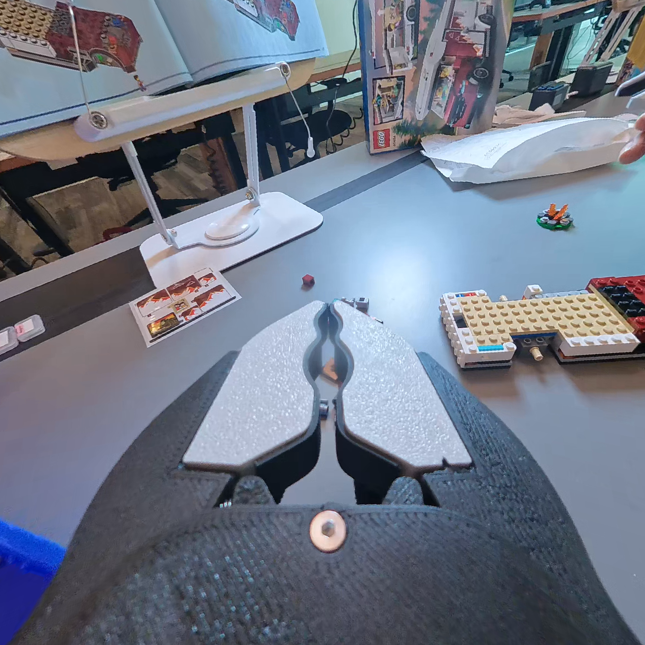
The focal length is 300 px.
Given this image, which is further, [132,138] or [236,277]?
[236,277]

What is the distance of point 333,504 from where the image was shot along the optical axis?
0.167m

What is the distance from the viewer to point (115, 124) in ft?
0.795

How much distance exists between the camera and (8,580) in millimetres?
164

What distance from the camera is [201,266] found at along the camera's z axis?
0.364 meters

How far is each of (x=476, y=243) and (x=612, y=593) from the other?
0.284 metres

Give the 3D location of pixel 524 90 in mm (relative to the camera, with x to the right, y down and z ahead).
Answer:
(2302, -2643, 3391)

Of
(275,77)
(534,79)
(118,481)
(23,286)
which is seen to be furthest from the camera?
(534,79)

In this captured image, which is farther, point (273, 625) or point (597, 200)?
point (597, 200)

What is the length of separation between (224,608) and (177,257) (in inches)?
15.98

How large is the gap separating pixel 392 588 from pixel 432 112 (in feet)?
2.144

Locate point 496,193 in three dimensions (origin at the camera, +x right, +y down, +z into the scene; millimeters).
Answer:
(228, -169, 390)

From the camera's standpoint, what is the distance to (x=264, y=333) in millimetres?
105

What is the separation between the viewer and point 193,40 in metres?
0.262

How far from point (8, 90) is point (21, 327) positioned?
228 millimetres

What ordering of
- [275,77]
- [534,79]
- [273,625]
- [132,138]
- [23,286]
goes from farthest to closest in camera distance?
[534,79] > [23,286] > [275,77] > [132,138] > [273,625]

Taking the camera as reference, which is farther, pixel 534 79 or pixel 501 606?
pixel 534 79

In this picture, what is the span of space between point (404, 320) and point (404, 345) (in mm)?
164

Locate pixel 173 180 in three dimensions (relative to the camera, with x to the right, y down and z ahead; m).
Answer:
(-1.517, -1.452, 3.128)

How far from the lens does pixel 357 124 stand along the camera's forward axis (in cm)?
337.8

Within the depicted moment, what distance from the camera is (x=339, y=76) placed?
1.703 m

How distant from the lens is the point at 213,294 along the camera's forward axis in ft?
1.065

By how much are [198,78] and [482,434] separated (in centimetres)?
34.9
